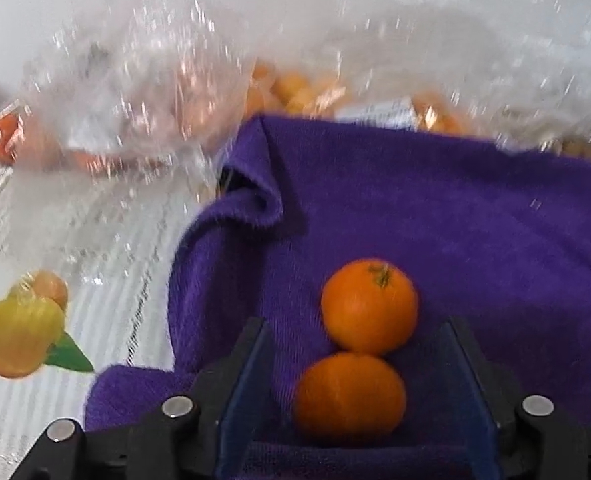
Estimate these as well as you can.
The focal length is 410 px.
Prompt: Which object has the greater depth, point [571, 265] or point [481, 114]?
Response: point [481, 114]

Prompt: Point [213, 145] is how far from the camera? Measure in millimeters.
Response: about 237 millimetres

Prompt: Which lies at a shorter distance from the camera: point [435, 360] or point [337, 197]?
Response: point [435, 360]

